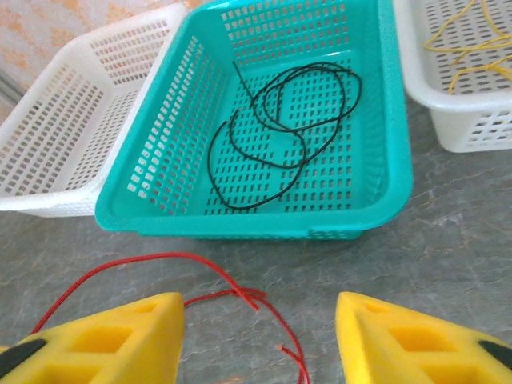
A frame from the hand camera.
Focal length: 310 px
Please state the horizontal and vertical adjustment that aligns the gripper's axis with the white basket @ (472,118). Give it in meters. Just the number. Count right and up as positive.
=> (0.159, 0.019)
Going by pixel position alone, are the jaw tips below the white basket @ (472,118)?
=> yes
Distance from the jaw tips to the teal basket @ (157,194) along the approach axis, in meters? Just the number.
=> 0.230
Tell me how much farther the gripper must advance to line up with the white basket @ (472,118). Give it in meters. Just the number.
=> 0.163
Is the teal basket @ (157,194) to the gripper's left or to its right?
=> left
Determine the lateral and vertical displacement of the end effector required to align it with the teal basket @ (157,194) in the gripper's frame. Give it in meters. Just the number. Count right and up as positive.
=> (-0.110, -0.078)
